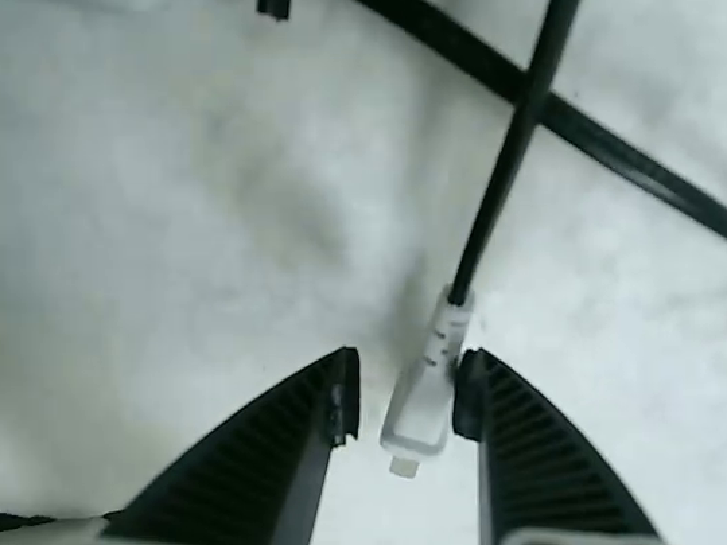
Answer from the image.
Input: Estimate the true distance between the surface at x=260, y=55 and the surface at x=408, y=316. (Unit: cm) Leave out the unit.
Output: 6.5
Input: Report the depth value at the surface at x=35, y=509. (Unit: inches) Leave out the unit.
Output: 7.9
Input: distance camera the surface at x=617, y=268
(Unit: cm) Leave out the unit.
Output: 12.9
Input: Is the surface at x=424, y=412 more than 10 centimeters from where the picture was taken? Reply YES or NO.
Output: YES
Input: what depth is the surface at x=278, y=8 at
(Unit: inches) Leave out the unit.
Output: 3.7
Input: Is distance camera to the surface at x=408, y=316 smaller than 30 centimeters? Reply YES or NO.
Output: YES
